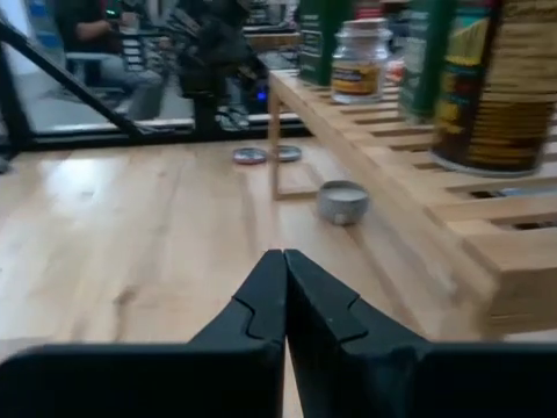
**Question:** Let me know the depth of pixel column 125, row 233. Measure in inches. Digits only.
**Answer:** 17.3

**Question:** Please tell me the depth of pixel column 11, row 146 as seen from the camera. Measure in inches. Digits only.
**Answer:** 26.7

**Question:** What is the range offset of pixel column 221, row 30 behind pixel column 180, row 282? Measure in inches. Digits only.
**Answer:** 6.5

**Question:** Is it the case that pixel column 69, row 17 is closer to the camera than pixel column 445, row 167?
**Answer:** No

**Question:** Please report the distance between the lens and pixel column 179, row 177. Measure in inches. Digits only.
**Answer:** 23.1

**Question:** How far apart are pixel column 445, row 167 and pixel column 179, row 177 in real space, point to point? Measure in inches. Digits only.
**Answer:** 18.3

